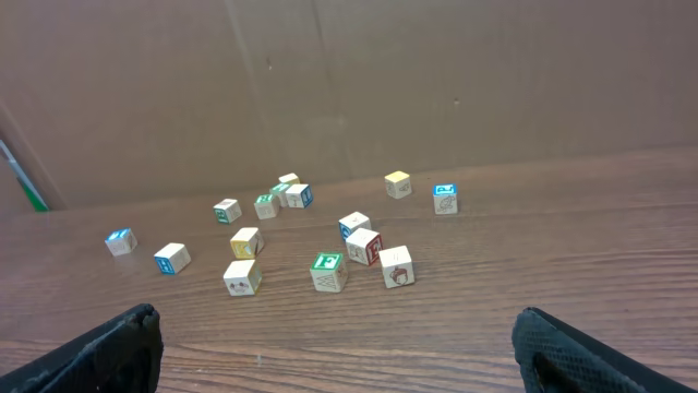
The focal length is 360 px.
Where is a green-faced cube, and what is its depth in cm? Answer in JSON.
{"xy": [328, 269], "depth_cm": 37.7}
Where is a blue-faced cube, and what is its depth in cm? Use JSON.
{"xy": [122, 241], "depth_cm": 56.5}
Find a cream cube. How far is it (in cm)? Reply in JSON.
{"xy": [398, 186], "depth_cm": 54.2}
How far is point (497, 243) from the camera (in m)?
0.404
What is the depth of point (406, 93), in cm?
57.1
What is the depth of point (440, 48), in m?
0.531
